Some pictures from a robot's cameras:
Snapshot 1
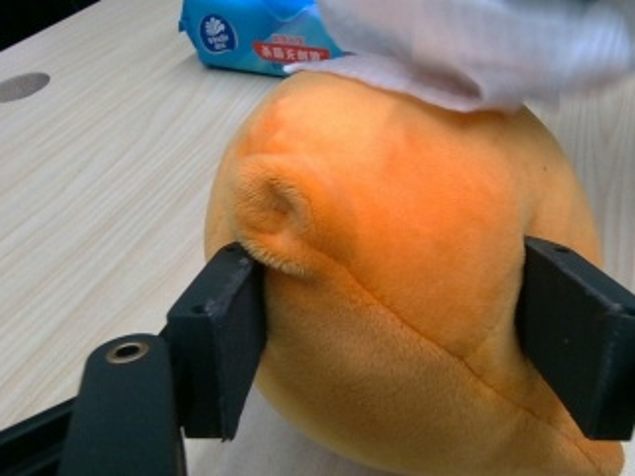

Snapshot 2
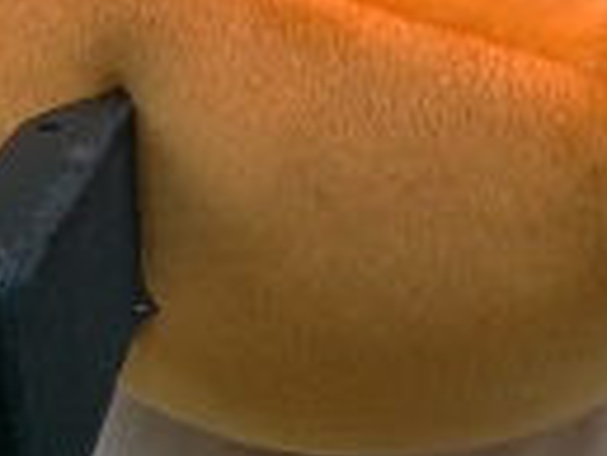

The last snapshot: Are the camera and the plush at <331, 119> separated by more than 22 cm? nope
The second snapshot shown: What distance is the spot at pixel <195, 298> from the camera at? Depth: 9.6 cm.
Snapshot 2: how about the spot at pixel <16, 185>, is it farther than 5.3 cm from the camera yep
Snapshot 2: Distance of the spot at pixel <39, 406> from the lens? 7.3 cm, roughly.
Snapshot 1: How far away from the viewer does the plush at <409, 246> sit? About 8.0 cm from the camera.
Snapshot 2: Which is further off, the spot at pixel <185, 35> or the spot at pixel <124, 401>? the spot at pixel <124, 401>
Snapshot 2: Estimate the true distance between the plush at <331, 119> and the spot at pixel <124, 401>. It comes to 9.8 cm.
